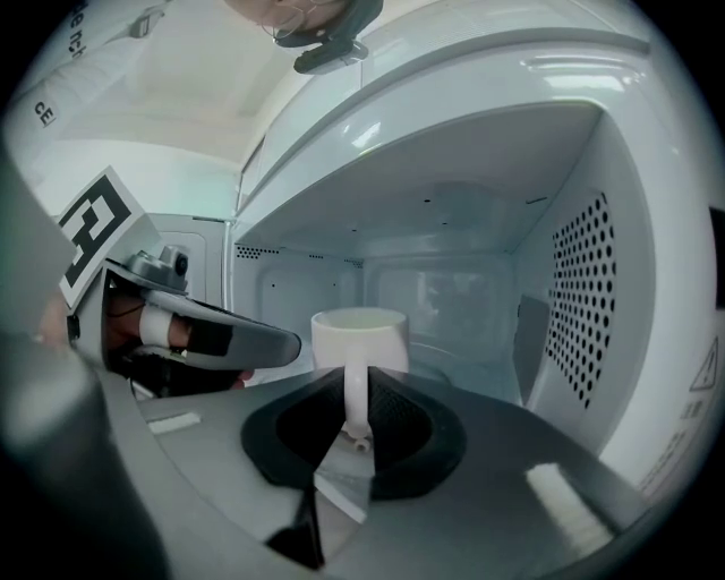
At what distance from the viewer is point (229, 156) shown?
1798 mm

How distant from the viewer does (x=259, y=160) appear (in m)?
1.341

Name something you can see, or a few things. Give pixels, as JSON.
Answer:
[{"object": "white cup", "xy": [358, 337]}]

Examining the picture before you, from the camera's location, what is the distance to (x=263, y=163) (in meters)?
1.260
